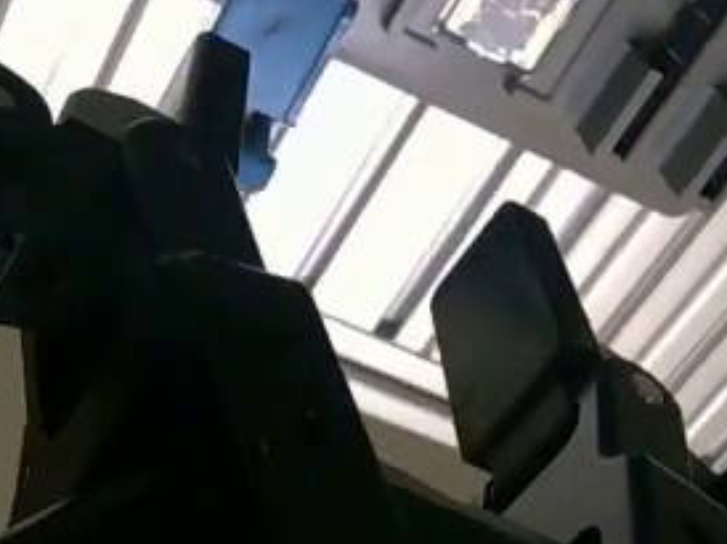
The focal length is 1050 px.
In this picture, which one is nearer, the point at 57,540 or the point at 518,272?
the point at 57,540

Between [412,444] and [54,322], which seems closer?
[54,322]

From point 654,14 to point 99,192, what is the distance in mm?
273

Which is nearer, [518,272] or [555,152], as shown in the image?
[518,272]

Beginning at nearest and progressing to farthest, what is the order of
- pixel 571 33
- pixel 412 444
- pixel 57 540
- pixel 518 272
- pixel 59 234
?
1. pixel 57 540
2. pixel 59 234
3. pixel 518 272
4. pixel 571 33
5. pixel 412 444

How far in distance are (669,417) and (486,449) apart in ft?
0.077

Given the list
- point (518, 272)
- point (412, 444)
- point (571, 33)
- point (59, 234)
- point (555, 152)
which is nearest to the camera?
point (59, 234)

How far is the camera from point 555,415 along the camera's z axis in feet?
0.396

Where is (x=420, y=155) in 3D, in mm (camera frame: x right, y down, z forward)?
(20, -42, 371)

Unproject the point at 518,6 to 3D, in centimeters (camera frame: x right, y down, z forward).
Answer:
(4.8, -8.3, 32.4)

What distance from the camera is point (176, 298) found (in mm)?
89

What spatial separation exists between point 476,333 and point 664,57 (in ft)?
0.723

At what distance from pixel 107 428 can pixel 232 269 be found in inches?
0.69

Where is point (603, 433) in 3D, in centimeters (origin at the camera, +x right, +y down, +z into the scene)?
(2.4, 1.6, 10.9)

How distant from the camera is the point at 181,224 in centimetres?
10.2

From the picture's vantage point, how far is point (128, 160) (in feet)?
0.351

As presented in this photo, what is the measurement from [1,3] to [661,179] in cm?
23.2

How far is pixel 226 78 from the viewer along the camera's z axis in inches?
5.33

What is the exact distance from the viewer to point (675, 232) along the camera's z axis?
396 mm

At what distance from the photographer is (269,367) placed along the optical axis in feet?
0.275

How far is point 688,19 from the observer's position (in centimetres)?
33.2

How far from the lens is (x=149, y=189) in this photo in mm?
104

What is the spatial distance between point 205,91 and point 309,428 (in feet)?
0.210
